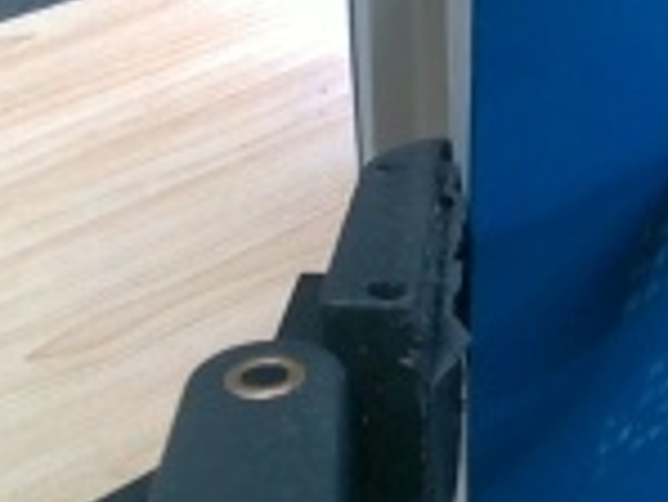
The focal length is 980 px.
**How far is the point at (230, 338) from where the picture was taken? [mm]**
about 360 millimeters

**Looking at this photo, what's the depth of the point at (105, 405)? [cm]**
about 34.6 centimeters

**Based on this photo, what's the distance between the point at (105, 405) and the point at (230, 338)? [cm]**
about 4.7 centimeters

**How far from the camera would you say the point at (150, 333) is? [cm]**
about 36.3 centimeters

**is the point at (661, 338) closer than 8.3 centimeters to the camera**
no

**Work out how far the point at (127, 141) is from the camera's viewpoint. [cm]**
about 42.2 centimeters

